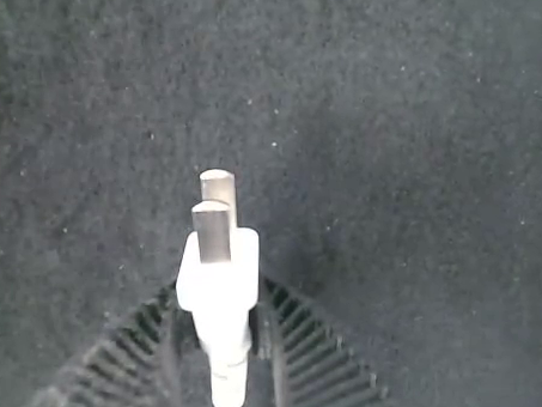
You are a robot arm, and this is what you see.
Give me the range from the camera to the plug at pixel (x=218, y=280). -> 4.4 in
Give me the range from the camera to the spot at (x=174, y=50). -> 5.3 in
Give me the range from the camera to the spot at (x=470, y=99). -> 5.4 in
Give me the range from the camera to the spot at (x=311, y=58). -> 5.3 in
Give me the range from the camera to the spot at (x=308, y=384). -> 3.6 in
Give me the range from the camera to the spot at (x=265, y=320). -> 4.5 in
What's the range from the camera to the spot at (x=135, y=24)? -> 5.3 in
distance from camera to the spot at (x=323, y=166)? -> 5.5 in
